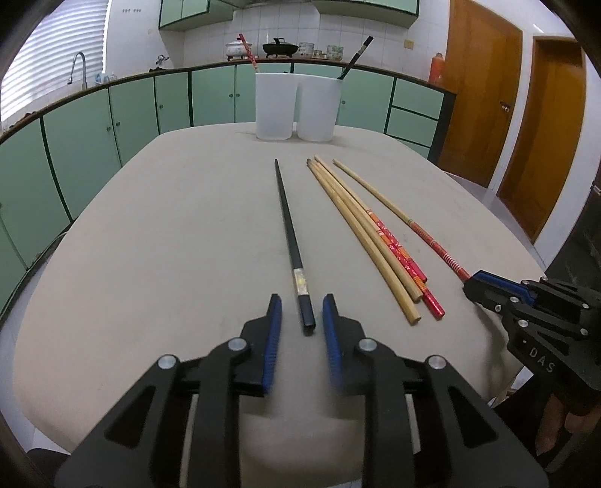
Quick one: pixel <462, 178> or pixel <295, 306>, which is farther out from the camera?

pixel <462, 178>

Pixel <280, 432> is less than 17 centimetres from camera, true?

yep

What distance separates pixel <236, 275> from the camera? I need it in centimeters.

roughly 14.4 centimetres

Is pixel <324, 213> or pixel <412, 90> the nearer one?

pixel <324, 213>

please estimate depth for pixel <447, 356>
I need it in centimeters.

roughly 10.6 centimetres

